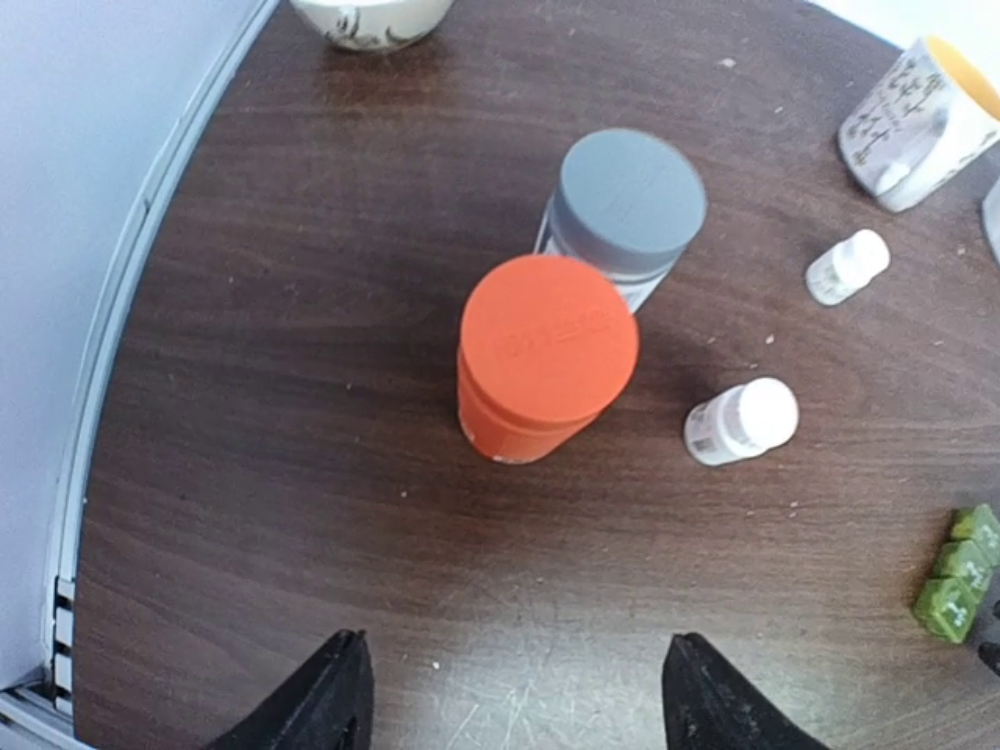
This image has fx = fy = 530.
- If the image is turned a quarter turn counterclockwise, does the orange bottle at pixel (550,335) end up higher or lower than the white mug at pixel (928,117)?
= lower
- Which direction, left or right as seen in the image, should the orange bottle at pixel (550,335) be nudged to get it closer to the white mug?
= right
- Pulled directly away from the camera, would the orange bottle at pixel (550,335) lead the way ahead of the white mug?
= no
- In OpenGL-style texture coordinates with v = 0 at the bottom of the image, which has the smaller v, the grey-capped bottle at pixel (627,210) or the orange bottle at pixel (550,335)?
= the orange bottle
